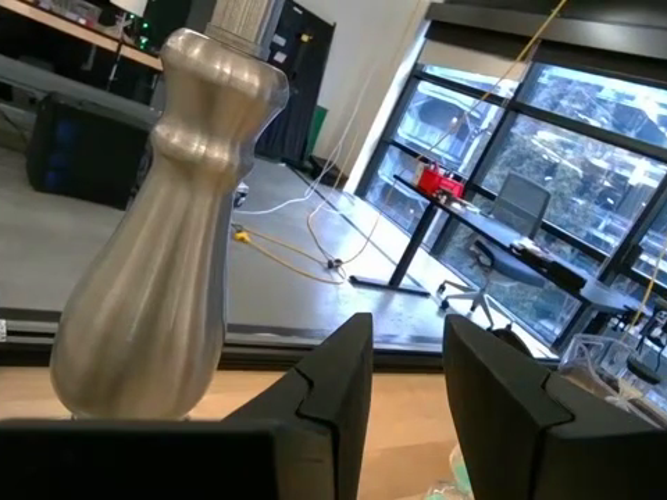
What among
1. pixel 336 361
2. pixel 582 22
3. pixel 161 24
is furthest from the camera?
pixel 582 22

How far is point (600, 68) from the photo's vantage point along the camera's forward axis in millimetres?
3398

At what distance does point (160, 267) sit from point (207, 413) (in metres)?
0.223

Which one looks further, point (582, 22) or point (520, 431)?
point (582, 22)

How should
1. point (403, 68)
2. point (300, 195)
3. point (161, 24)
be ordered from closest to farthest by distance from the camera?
point (161, 24), point (300, 195), point (403, 68)

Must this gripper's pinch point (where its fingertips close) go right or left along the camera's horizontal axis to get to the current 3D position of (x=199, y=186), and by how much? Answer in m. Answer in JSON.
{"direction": "left", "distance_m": 0.063}

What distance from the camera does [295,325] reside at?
2.294 metres

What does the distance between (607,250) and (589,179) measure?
585mm

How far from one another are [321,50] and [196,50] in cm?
532.1

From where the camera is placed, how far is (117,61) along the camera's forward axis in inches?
104.09

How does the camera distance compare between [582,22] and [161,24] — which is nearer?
[161,24]

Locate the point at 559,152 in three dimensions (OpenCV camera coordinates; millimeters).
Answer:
(1888, -820, 3634)

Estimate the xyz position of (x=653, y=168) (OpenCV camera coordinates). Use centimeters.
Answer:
(230.9, -58.8, 307.3)

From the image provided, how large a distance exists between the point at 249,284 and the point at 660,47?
3.251m

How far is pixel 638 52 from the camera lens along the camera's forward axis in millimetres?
3123

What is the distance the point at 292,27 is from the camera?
304.9 centimetres

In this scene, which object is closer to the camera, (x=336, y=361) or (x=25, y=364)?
(x=336, y=361)

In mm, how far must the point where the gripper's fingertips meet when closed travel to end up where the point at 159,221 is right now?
96

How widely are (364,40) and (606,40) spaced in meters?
2.596

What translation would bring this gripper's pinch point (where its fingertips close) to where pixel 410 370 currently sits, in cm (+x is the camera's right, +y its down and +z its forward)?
(7.5, 12.3, 42.1)

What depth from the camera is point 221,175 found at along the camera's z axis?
156 mm

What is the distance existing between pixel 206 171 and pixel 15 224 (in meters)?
2.379

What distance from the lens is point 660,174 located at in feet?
9.961

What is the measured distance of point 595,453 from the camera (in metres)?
0.045

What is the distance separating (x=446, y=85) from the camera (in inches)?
182.10

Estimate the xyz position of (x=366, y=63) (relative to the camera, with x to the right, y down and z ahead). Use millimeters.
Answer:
(383, -2157, 5186)

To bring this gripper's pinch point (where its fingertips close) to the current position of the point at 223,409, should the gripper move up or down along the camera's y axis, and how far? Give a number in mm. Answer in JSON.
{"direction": "down", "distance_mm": 104}
